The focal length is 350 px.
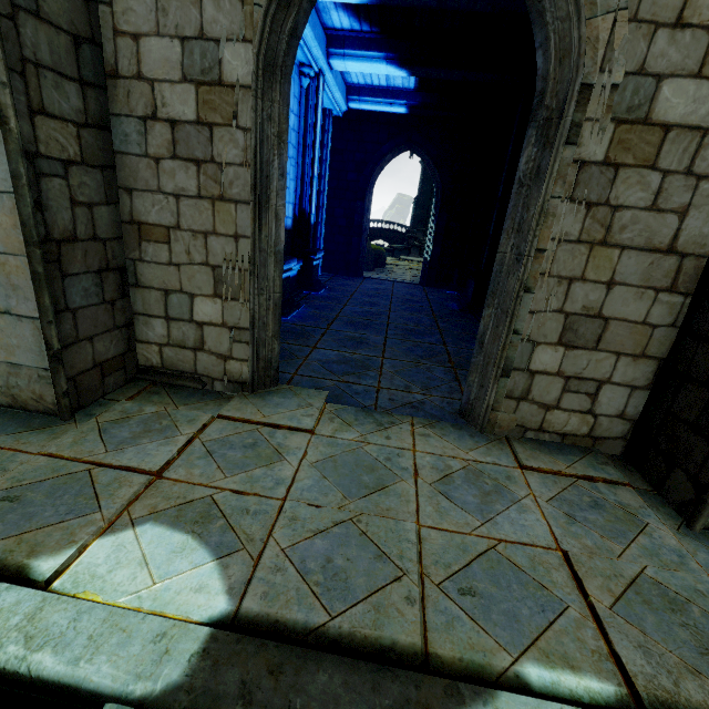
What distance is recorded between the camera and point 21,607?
6.31 feet

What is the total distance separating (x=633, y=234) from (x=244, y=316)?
13.0 ft

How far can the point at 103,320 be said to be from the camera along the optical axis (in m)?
3.79

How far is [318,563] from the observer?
2.31m

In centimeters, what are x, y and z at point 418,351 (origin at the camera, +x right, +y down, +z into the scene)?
(118, -5, 659)

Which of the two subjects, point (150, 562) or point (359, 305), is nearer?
point (150, 562)

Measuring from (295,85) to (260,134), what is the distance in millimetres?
6623

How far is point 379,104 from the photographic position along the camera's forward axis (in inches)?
464

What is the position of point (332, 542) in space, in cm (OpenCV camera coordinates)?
(-15, 131, 247)

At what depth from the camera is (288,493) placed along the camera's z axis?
2.91 metres

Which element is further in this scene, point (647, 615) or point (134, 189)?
point (134, 189)

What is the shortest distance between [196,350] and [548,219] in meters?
4.02

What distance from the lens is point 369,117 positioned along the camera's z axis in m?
12.8

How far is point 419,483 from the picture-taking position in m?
3.21

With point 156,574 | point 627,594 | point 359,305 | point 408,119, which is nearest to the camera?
point 156,574

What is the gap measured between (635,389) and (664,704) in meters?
2.79

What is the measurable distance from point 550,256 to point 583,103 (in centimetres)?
125

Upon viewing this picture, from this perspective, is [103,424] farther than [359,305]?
No

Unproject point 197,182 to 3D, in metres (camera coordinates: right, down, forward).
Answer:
(-1.60, -1.76, 3.61)

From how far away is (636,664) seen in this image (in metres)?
1.96

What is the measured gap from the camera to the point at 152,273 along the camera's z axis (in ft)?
13.1

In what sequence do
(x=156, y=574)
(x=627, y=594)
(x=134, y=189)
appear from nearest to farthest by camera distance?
(x=156, y=574)
(x=627, y=594)
(x=134, y=189)

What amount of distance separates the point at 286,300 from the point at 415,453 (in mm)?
5439
